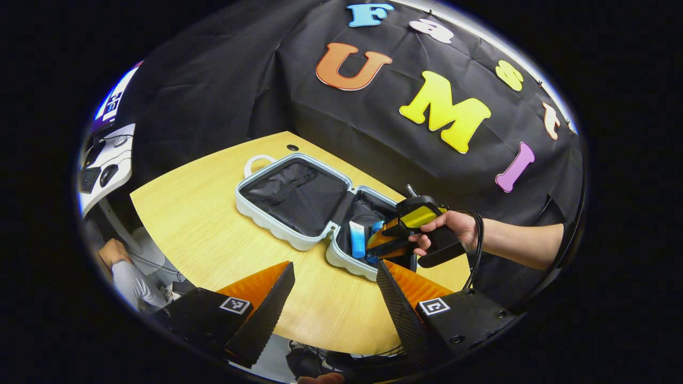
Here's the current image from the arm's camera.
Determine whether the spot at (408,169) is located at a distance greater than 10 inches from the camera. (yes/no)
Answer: Yes.
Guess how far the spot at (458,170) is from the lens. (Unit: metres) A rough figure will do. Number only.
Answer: 0.61
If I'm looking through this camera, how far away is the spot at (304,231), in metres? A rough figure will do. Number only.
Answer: 0.33
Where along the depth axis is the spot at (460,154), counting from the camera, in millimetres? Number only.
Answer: 570
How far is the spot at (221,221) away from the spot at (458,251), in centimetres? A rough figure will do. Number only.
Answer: 46
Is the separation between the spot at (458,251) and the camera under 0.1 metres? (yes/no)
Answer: No.
